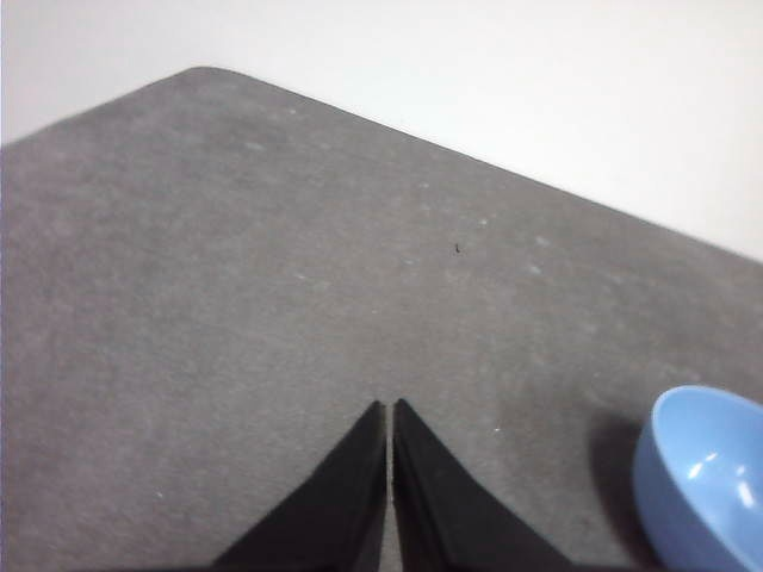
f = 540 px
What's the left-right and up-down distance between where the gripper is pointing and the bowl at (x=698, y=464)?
174 mm right and 132 mm down should do it.
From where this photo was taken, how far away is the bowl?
The camera is 309 mm from the bowl.
